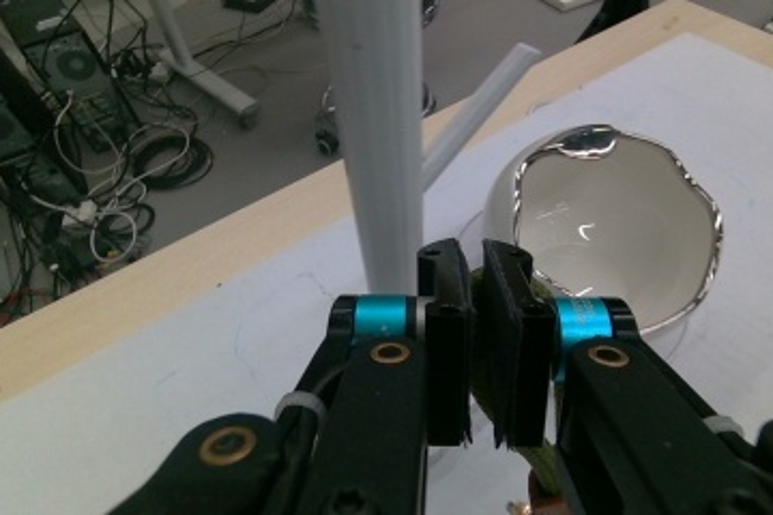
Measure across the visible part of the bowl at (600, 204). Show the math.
Actual size ≈ 13.0 cm
Edges: (506, 169), (715, 269)
Size in the image = √((715 − 506)² + (269 − 169)²) = 232 px
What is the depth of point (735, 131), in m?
0.446
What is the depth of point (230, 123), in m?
1.483
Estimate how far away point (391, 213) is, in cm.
12.9
